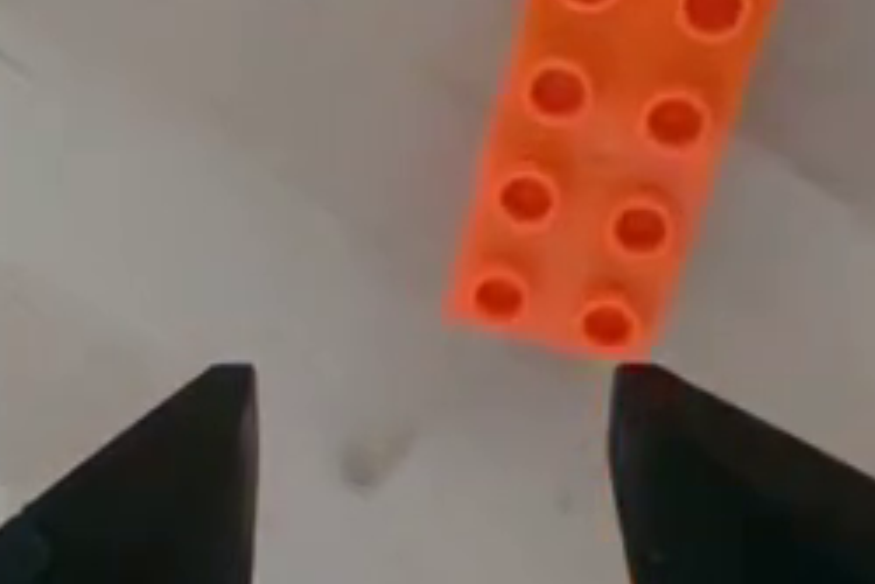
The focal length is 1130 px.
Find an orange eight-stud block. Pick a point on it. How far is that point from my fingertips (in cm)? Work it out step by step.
Where the fingertips would meet: at (450, 409), depth ≈ 10.9 cm
Orange eight-stud block: at (614, 120), depth ≈ 15.8 cm
Ahead = object depth − fingertip depth = 15.8 − 10.9 = 4.9 cm
Right of the fingertips ≈ 2.8 cm
Down from the fingertips ≈ -3.2 cm
Straight-line distance = √(ahead² + right² + down²) = √(4.9² + 2.8² + (-3.2)²) = 6.5 cm
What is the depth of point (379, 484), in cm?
21.6
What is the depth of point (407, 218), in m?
0.192
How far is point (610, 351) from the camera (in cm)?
16.7
